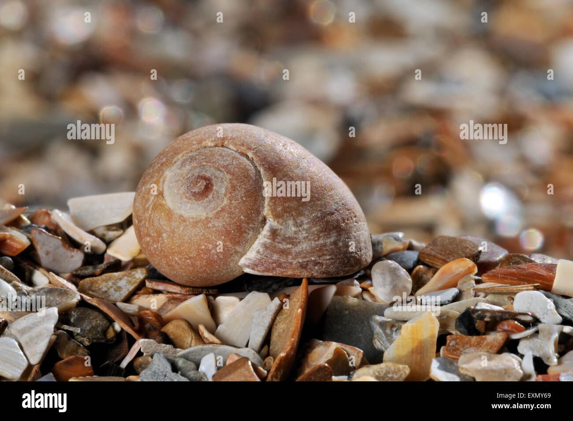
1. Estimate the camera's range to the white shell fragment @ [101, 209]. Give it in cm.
Its depth is about 5.4 cm.
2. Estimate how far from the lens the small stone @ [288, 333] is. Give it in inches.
1.7 in or so.
